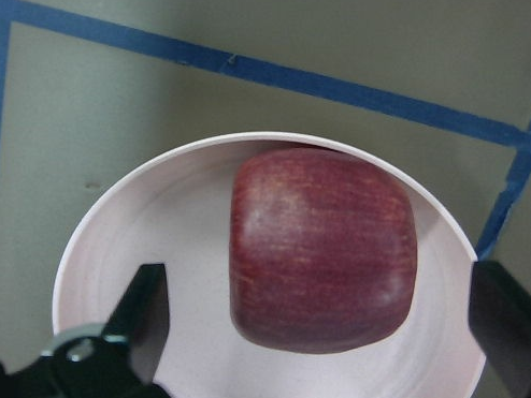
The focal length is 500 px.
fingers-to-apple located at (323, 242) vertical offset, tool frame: 0.4 inches up
